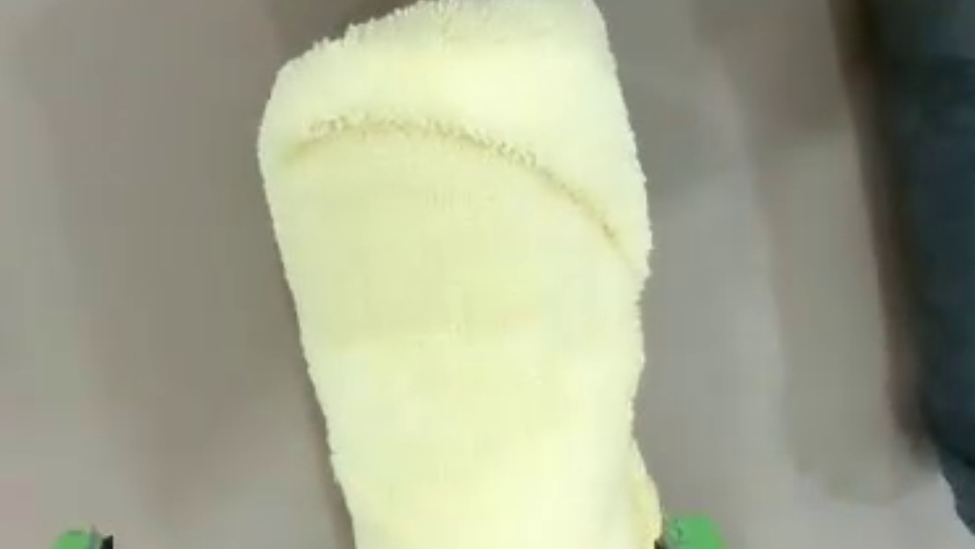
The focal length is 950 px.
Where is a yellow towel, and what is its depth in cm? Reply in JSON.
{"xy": [453, 177], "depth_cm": 17.4}
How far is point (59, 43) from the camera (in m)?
0.218
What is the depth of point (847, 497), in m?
0.303
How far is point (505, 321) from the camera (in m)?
0.183
